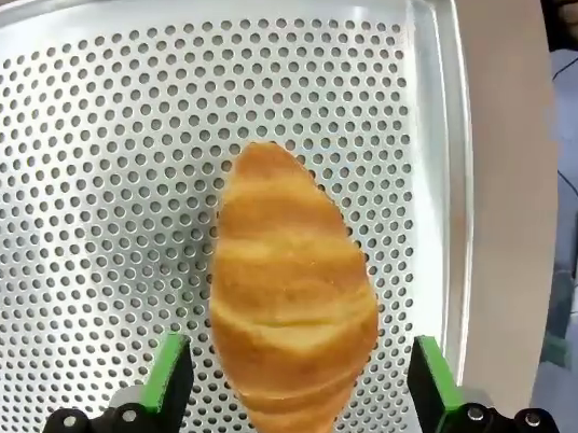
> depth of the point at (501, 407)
Depth: 8.7in.
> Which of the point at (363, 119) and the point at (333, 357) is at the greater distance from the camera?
It would be the point at (363, 119).
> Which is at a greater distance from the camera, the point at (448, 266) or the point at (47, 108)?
The more distant is the point at (448, 266).
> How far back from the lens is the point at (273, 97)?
Its depth is about 6.5in.
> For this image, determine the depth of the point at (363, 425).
Looks like 7.8in.
